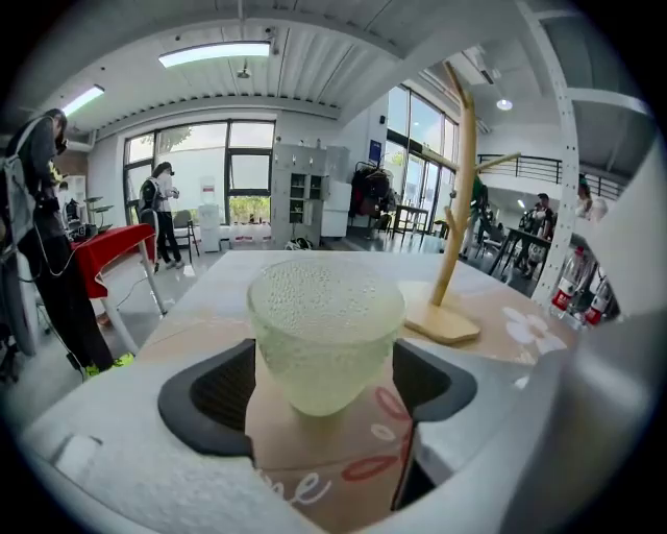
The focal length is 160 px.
Need depth of point (331, 179) from the camera. Measure in m. Digits only.
2.63
What's the z-distance of point (273, 167) from the camera, in m? Digits only.
2.27
How far is point (221, 251) away from the wooden mug tree at (458, 209), in m? Digits only.
3.16
